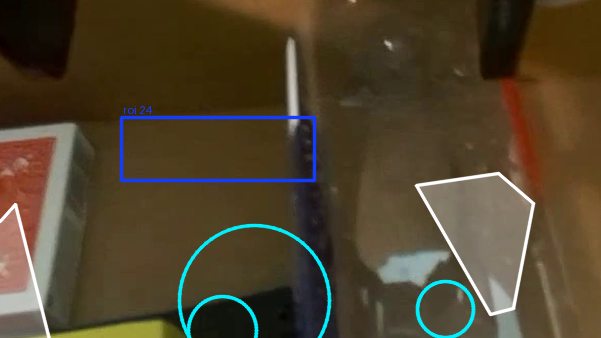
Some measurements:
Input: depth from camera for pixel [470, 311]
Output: The depth is 163 millimetres.
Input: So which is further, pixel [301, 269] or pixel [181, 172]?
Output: I'd go with pixel [181, 172].
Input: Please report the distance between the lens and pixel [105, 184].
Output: 264 millimetres from the camera.
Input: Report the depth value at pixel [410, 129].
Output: Depth: 194 millimetres.
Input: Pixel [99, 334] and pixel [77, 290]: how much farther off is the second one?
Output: 51 millimetres farther.
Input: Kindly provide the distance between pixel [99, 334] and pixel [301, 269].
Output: Around 51 millimetres.
